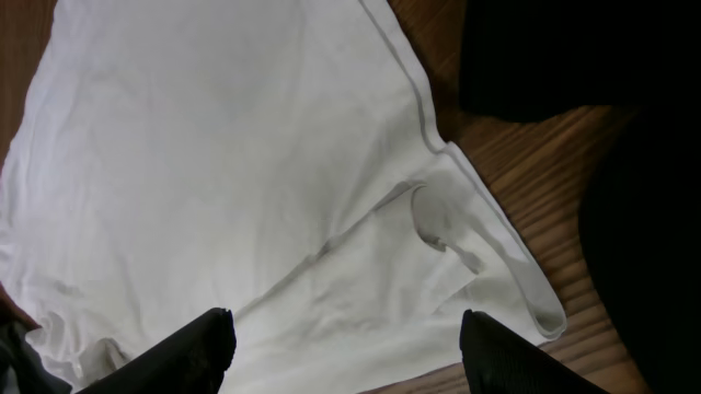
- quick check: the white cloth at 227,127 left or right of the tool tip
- Left, that's it.
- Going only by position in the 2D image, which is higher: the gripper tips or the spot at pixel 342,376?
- In the 2D image, the gripper tips appear higher than the spot at pixel 342,376.
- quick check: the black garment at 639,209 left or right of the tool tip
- Right, that's it.
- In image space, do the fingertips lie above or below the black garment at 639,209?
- In the image, the fingertips are below the black garment at 639,209.
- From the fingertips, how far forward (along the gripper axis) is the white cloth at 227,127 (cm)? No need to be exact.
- I'd say 14cm.
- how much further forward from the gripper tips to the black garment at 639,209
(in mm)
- Looks like 50mm.
